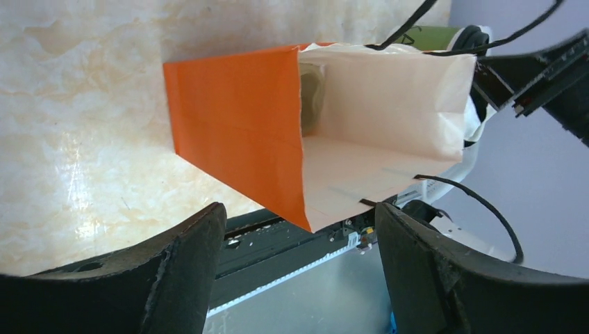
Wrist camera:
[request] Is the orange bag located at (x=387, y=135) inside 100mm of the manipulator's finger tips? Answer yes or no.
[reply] no
